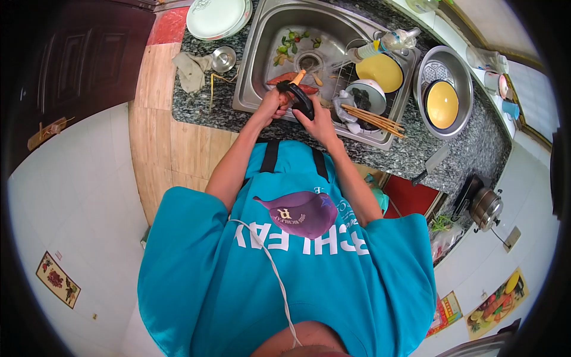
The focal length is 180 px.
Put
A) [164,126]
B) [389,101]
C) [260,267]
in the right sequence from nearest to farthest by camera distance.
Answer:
[260,267]
[389,101]
[164,126]

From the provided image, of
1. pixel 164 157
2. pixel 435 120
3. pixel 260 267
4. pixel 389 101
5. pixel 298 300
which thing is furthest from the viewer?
pixel 164 157

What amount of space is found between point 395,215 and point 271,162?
113.6 centimetres

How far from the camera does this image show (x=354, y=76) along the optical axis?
1.793 feet

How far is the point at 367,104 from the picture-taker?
0.55 m

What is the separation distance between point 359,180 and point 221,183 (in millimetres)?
313

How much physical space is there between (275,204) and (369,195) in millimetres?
228

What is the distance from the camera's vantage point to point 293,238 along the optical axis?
250 millimetres

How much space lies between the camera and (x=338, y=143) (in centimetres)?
45.1

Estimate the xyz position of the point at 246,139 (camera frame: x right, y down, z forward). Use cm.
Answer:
(-9.5, -8.6, 42.6)

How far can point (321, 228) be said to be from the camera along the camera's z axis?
0.888 ft

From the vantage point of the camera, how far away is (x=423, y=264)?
21.5cm

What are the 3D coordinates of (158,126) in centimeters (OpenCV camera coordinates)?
(-109.8, -41.2, 124.3)

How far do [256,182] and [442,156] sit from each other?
0.80 metres

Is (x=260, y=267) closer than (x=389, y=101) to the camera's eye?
Yes

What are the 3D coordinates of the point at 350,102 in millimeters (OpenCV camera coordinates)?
(211, -240, 543)

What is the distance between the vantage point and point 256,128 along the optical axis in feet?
1.44

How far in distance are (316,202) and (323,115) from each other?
0.817 ft

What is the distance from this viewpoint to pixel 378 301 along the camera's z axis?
0.546ft

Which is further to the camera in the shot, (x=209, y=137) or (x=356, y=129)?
(x=209, y=137)

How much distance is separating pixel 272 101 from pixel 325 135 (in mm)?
161

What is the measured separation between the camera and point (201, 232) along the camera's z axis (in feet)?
0.77

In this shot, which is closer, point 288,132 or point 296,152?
point 296,152
